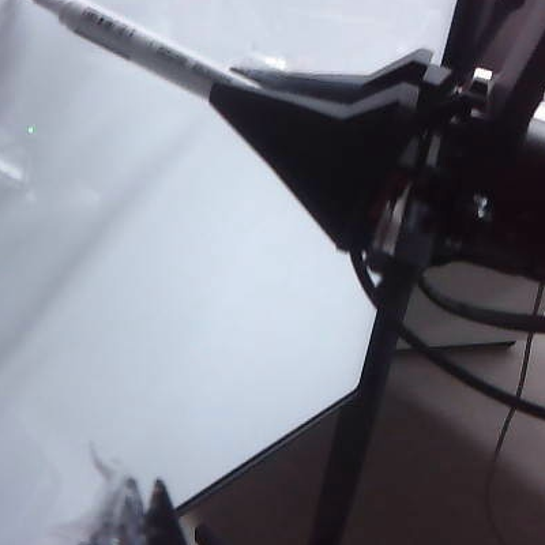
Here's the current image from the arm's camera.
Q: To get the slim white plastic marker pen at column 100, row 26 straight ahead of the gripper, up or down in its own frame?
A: Up.
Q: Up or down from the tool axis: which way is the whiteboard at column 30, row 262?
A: Down.
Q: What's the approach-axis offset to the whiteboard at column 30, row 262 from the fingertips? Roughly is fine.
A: 24 cm.
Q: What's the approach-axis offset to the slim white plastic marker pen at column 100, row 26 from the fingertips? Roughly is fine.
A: 20 cm.
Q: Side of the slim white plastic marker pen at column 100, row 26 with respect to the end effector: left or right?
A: Left.
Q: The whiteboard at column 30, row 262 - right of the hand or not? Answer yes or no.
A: No.
